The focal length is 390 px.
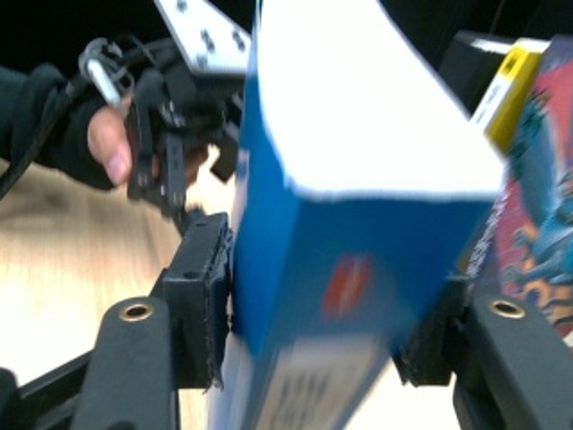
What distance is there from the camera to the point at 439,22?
53.89 inches

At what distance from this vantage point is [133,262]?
1.079 feet

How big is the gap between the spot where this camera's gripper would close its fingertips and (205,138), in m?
0.168

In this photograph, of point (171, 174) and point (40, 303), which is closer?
point (171, 174)

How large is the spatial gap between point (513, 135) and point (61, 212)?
37.8 centimetres

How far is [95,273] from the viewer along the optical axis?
311 millimetres

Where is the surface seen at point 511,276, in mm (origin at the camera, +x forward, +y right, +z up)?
(291, 163, -45)

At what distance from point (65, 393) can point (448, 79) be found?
0.308 meters

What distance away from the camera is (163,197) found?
22.7 cm

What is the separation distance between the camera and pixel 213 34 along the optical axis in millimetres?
211

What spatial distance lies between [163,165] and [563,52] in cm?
24.2

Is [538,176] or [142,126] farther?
[538,176]

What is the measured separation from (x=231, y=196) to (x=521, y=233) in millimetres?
272

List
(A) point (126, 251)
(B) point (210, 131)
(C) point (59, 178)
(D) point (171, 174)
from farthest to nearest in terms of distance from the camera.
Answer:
(C) point (59, 178)
(A) point (126, 251)
(B) point (210, 131)
(D) point (171, 174)

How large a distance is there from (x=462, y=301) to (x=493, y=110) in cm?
23.7

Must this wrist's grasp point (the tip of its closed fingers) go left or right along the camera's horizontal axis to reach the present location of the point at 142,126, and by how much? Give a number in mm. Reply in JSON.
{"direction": "left", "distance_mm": 90}

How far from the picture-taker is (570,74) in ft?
0.768

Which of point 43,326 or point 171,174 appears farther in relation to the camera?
point 43,326

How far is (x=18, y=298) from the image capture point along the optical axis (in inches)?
10.94

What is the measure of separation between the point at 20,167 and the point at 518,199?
371 millimetres

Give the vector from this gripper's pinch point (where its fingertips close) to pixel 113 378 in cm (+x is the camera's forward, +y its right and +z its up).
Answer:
(-6.2, -2.6, -1.4)

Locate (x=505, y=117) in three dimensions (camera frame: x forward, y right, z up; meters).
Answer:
(0.266, 0.145, 0.065)

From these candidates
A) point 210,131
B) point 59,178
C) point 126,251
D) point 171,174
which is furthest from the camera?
point 59,178

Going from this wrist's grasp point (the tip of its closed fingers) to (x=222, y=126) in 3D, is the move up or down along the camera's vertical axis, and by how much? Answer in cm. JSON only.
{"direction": "up", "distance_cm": 6.9}

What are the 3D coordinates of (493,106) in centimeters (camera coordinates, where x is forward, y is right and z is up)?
(26.7, 13.8, 7.2)

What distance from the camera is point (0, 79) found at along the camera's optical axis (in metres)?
0.312

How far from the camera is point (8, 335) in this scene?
0.837ft
